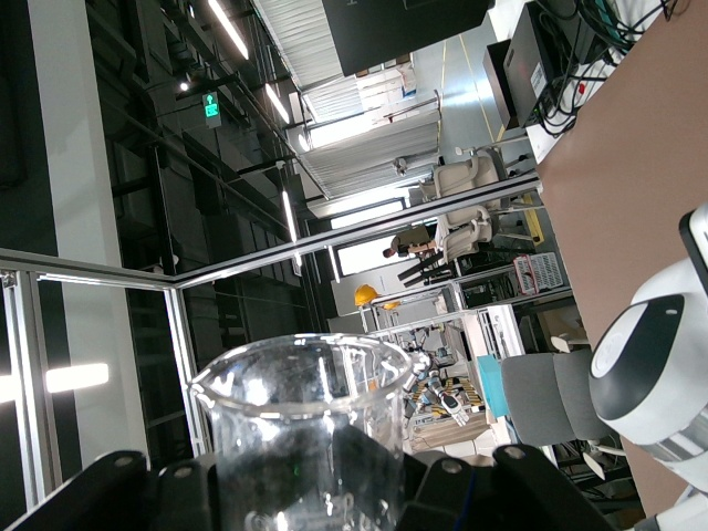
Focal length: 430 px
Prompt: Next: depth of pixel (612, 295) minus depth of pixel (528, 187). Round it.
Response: Just about -9 inches.

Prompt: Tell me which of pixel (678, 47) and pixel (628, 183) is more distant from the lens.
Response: That's pixel (628, 183).

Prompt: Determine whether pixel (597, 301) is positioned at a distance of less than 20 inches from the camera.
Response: No

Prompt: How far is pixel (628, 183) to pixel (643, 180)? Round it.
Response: approx 2 inches

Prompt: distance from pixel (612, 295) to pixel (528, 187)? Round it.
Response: approx 15 inches

